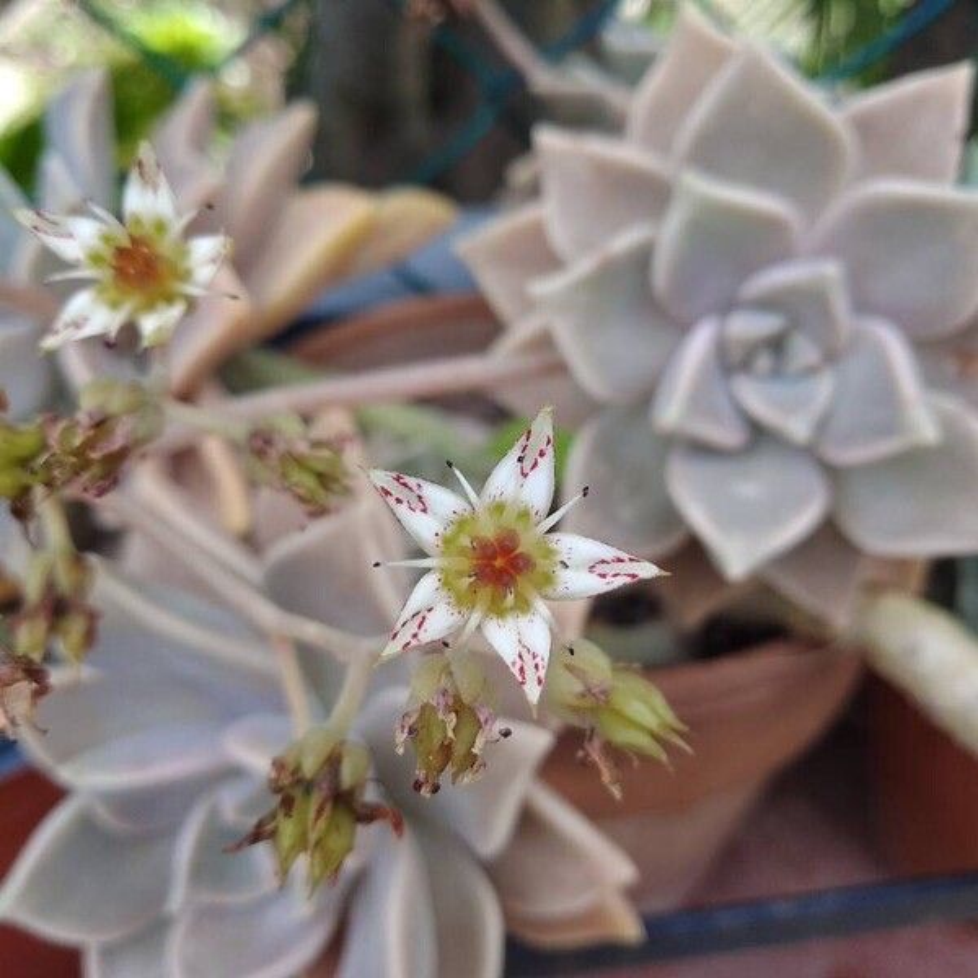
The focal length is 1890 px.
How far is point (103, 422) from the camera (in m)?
0.13
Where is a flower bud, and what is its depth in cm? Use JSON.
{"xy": [318, 806], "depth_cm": 12.7}
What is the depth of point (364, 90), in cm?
23.9
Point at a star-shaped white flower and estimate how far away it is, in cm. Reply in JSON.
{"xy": [501, 558], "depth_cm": 12.0}
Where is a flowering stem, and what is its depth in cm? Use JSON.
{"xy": [375, 390], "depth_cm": 17.2}
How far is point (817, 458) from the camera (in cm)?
17.1
